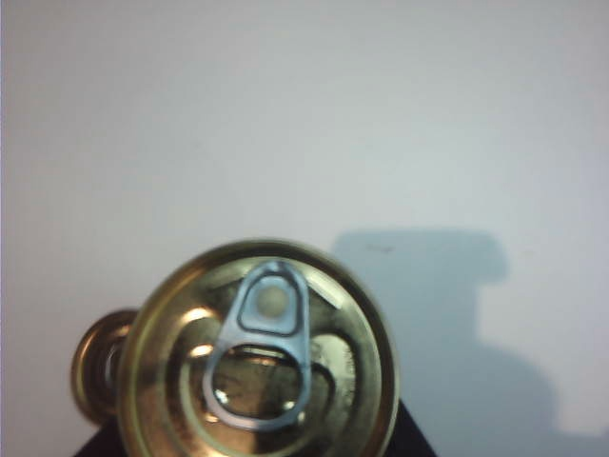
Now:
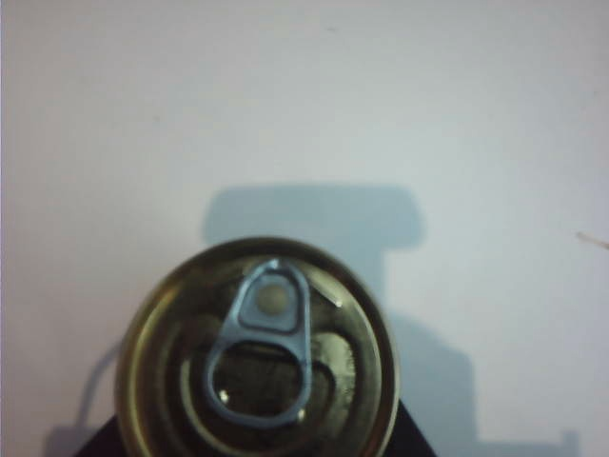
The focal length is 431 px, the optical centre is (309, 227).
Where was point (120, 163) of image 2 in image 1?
[81, 268]
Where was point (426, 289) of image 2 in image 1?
hidden
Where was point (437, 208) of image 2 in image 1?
hidden
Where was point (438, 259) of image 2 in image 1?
hidden
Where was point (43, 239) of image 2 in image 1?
[40, 328]
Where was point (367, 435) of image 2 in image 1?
on the gripper
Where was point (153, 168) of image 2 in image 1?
[101, 267]
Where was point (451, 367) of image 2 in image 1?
hidden
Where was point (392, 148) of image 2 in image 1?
[246, 218]
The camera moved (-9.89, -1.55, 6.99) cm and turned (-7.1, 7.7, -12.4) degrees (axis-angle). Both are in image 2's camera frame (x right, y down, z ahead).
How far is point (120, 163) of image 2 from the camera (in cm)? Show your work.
Match in image 1: (81, 268)
Lens distortion: small
Corrected for the turn = (81, 268) rotated by (7.1, -7.7, 12.4) degrees = (2, 155)
Shift in x = 2 − 120 = -118 px
Pixels from centre = 2 − 309 = -307 px
Depth = (focal length × move right − pixels from centre × move ahead) ÷ shift = (431 × (-9.89) − (-307) × 6.99) ÷ (-118) = (-4262.59 − (-2145.93)) ÷ (-118) = -2116.66 ÷ (-118) = 17.9 cm
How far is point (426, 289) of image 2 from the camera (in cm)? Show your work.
Match in image 1: hidden, so can't triangulate
Depth ≈ 16.0 cm
